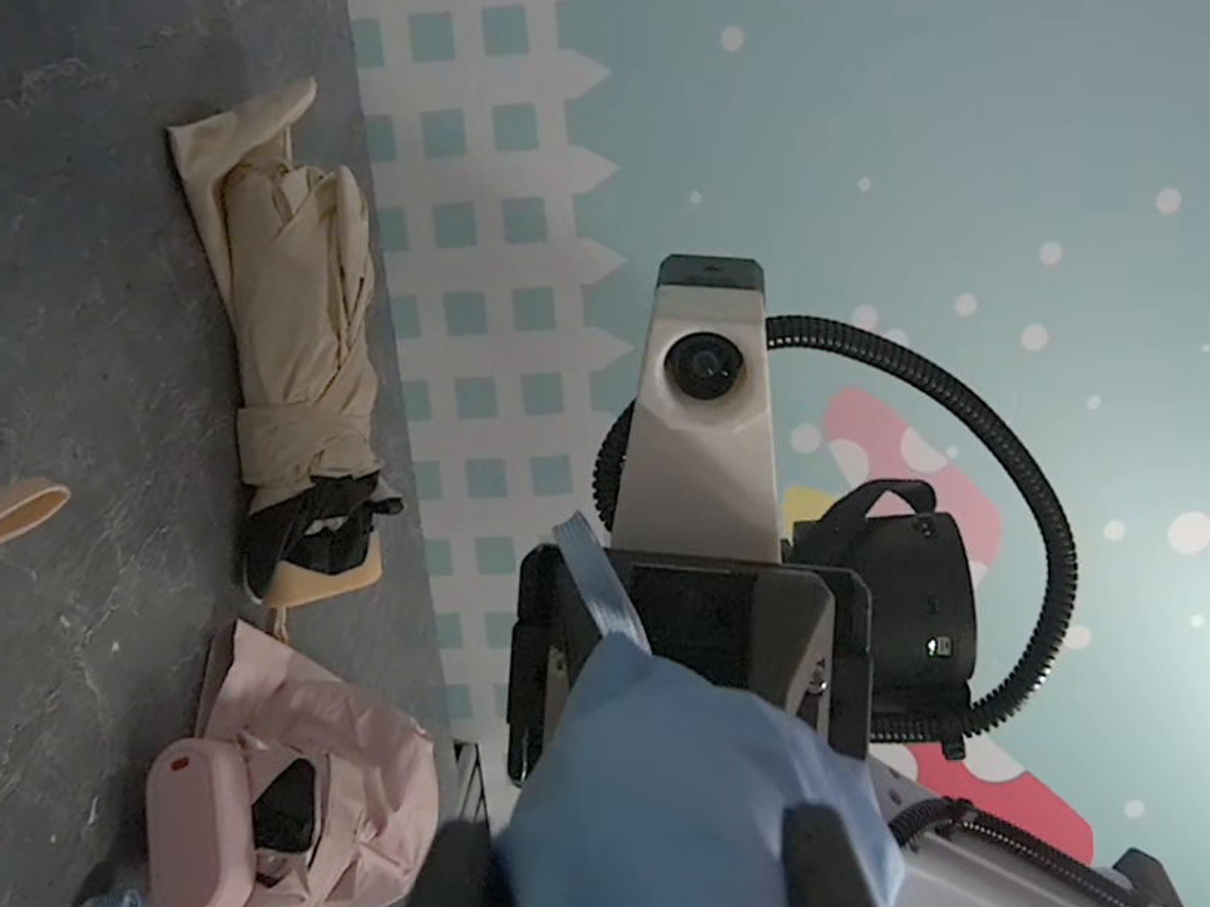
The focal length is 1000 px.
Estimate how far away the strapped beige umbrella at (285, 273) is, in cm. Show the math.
Real span ≈ 20.1 cm
Opposite edges: (256, 99), (338, 588)
Span in pixels = √((338 - 256)² + (588 - 99)²) = 496 px
Distance = focal length × real span / span in pixels = 1000 × 20.1 / 496 = 40.5 cm
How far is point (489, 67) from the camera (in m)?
0.667
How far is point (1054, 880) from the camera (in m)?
0.375
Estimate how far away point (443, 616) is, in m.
0.775
